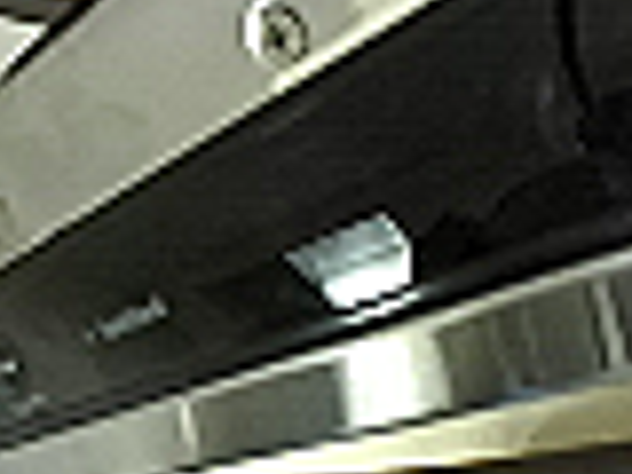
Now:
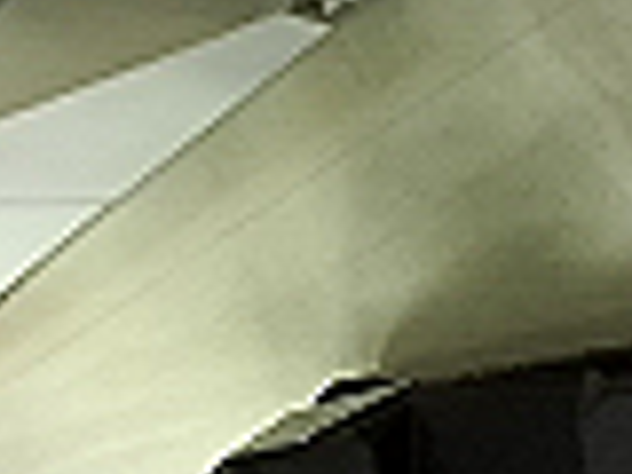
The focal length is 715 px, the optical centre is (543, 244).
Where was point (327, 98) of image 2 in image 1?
hidden
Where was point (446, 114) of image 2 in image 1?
out of view
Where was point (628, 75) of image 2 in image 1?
out of view
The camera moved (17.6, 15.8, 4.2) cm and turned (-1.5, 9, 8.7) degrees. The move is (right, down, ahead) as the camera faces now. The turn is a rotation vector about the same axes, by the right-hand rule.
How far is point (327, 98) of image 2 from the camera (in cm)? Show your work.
Same point in image 1: hidden, so can't triangulate
Depth by eye ≈ 99.3 cm
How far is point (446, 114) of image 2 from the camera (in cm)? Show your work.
Same point in image 1: out of view, so can't triangulate
Depth by eye ≈ 90.6 cm
